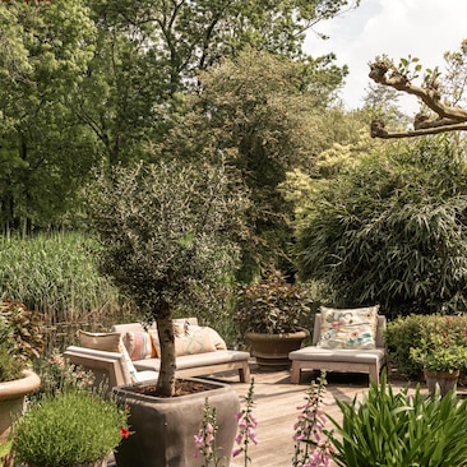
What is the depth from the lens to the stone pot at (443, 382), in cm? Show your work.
Edge pixels: (423, 374), (459, 374)
Real size across the view ≈ 34.3 cm
Size in pixels = 459 − 423 = 36 px
Focal length ≈ 720 px
Distance from the camera = focal length × real size / size in pixels = 720 × 34.3 / 36 = 686.0 cm
